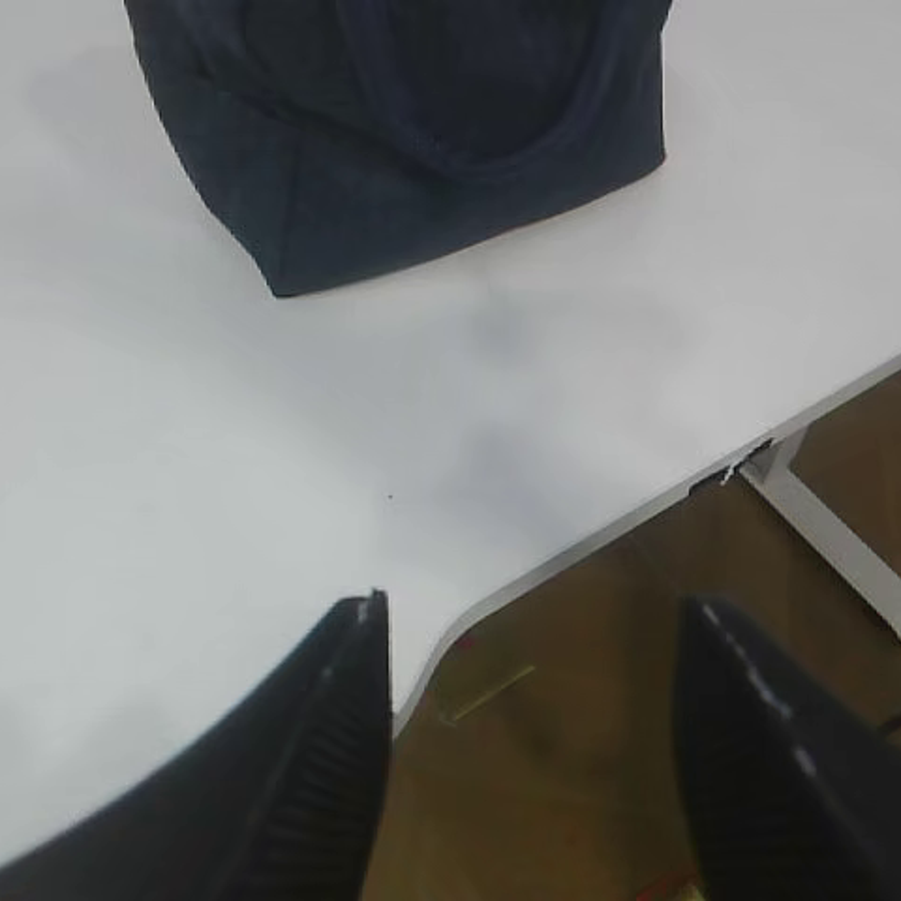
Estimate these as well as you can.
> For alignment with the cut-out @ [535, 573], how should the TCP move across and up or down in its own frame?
Move 0.1 in right and 3.6 in down.
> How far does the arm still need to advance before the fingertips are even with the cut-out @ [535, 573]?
Around 7.0 in to go.
